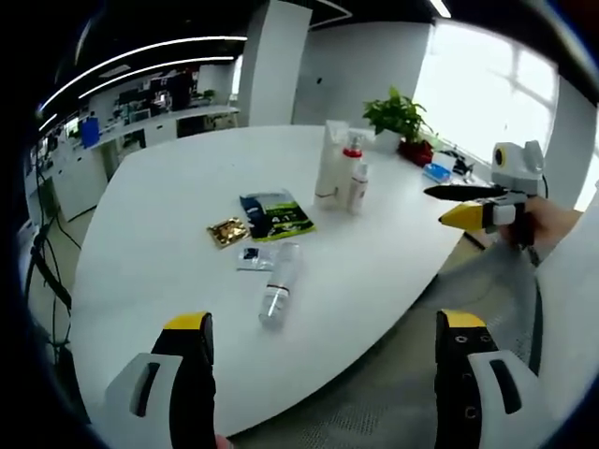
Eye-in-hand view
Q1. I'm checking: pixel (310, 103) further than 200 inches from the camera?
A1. No

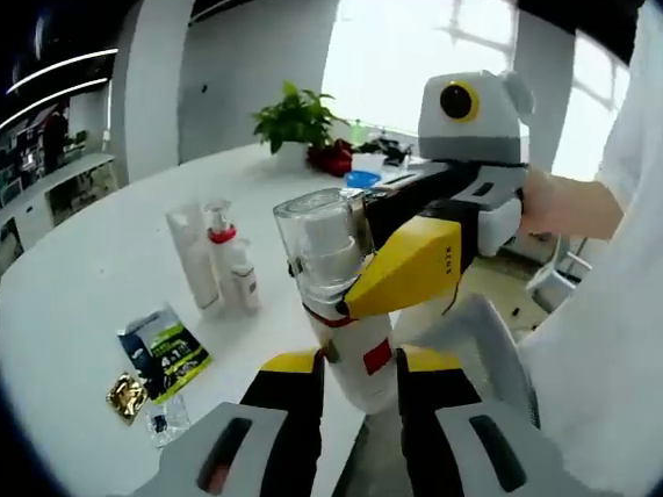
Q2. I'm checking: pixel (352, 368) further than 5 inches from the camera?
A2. No

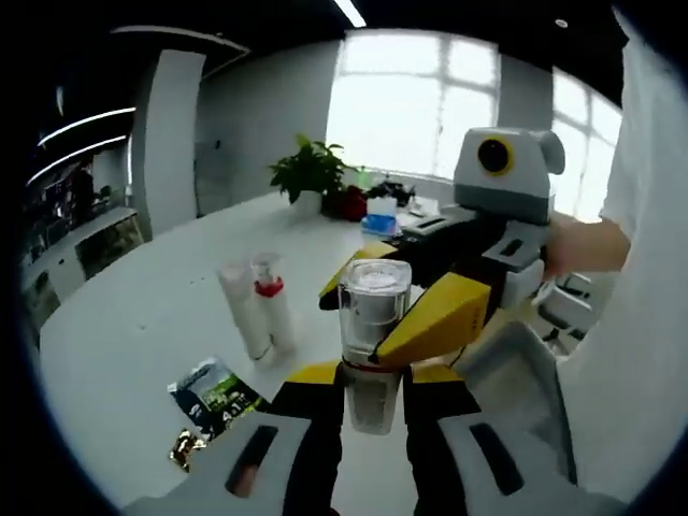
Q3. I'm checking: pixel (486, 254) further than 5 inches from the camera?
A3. No

